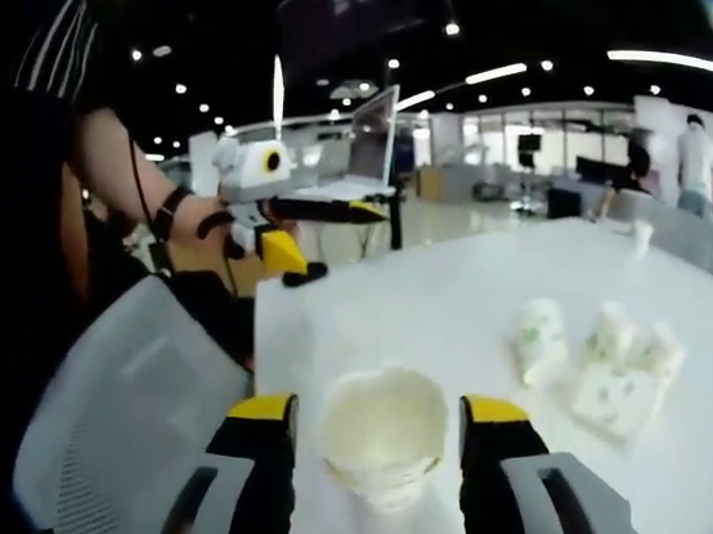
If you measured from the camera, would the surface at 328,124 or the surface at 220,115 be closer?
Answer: The surface at 220,115
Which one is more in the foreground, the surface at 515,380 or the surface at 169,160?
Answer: The surface at 515,380
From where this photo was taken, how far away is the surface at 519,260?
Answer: Approx. 53 centimeters
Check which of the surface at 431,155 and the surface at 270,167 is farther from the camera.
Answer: The surface at 431,155
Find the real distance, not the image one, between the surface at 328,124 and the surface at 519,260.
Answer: Approx. 606 centimeters
